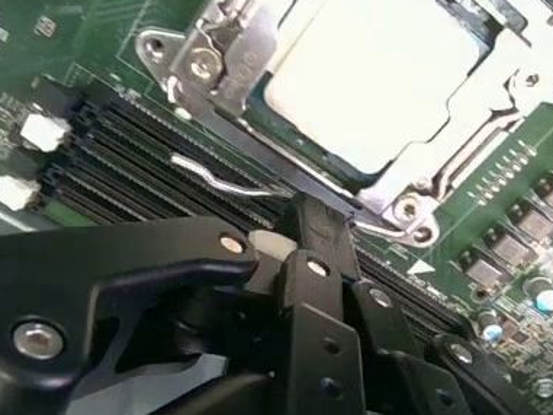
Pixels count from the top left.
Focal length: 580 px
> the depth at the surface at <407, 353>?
4.2 inches
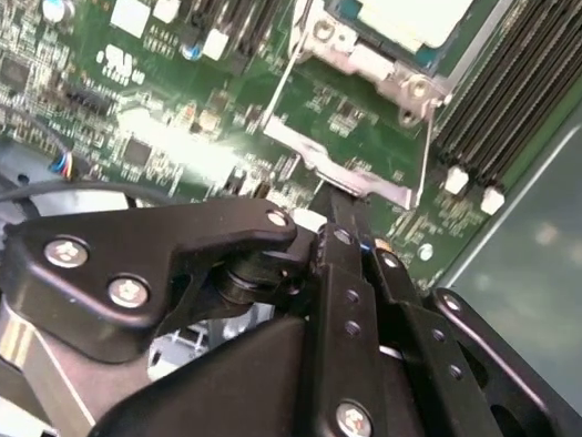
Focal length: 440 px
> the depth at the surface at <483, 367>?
4.0 inches
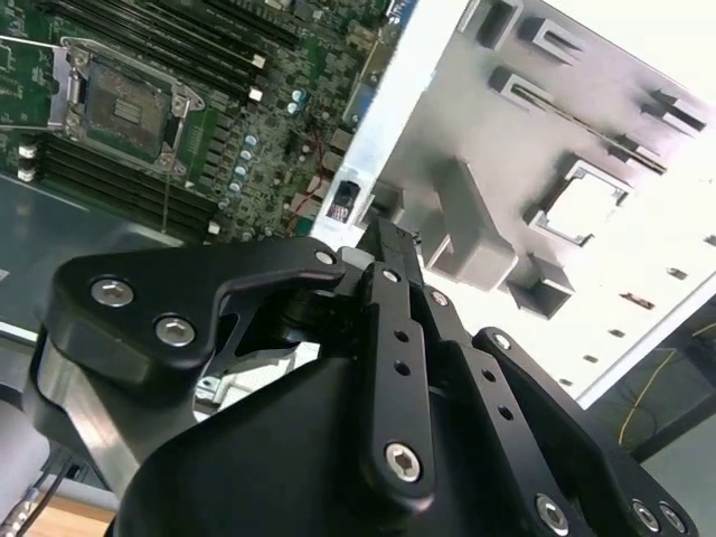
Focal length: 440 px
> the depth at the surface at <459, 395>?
3.6 inches
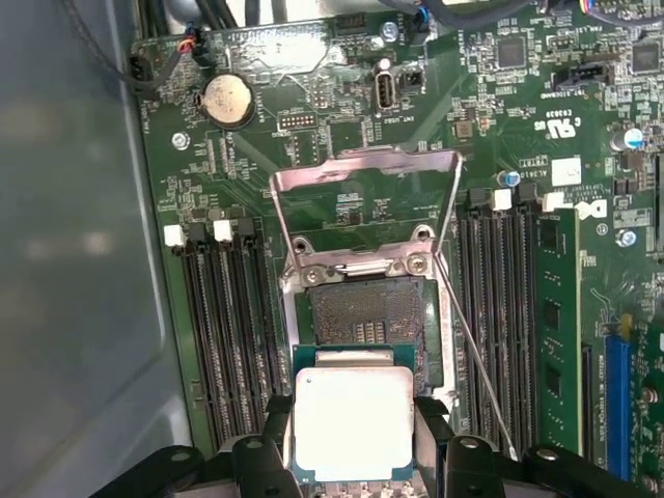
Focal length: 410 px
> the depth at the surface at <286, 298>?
7.5 inches
